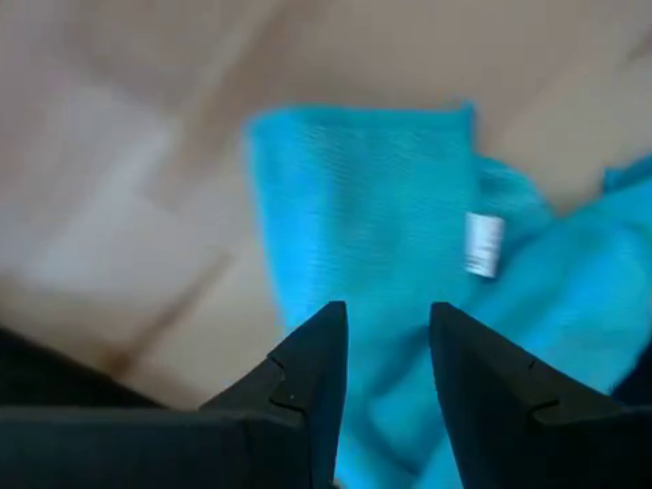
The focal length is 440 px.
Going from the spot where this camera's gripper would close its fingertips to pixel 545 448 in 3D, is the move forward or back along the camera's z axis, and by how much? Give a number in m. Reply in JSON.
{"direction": "back", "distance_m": 0.055}

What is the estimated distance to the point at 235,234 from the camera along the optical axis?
17.6 centimetres

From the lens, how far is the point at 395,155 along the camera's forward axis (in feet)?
0.502

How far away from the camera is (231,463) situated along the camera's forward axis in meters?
0.036

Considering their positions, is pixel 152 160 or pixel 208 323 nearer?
pixel 152 160

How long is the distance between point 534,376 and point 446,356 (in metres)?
0.024

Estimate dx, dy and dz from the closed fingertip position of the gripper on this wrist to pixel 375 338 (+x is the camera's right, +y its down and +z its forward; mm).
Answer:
(2, 16, 58)

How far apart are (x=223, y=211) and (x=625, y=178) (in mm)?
165

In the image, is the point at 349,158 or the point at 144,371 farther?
the point at 144,371

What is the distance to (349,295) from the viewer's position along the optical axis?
0.160 m

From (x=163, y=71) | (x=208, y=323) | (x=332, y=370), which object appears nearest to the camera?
(x=332, y=370)

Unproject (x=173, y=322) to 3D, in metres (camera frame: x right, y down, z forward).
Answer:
(-0.065, 0.033, 0.192)

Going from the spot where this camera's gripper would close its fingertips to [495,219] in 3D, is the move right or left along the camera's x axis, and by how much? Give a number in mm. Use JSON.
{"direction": "right", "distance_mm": 49}

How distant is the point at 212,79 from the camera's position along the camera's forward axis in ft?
0.493

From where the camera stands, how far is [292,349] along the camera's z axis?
0.078 m

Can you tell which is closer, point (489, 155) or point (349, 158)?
point (349, 158)

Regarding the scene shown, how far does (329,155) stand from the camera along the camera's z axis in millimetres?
146

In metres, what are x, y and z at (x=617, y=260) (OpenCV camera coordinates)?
(0.111, 0.006, 0.160)

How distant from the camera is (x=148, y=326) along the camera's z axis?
0.630 ft

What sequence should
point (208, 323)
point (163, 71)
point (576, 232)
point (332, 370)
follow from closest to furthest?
1. point (332, 370)
2. point (163, 71)
3. point (576, 232)
4. point (208, 323)

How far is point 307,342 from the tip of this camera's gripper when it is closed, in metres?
0.035

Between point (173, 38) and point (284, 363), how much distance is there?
4.67 inches

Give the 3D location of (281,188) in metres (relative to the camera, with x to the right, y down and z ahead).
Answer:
(-0.015, -0.019, 0.152)

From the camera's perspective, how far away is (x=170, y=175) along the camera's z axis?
0.537ft

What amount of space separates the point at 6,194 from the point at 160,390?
10.4 cm

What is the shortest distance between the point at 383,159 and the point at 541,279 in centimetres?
7.9

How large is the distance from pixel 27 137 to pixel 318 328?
0.130 m
